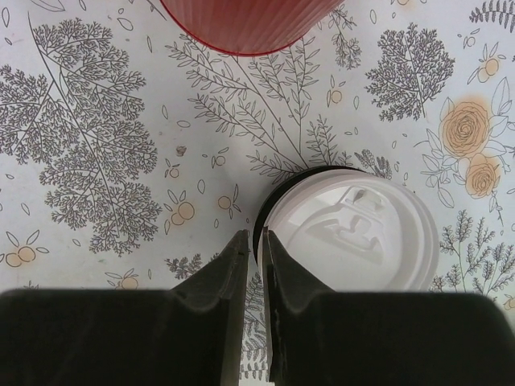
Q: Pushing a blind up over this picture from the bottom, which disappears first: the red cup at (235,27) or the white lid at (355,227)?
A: The white lid
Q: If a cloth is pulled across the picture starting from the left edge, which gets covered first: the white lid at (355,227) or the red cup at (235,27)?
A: The red cup
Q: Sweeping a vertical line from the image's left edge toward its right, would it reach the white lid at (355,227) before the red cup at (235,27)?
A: No
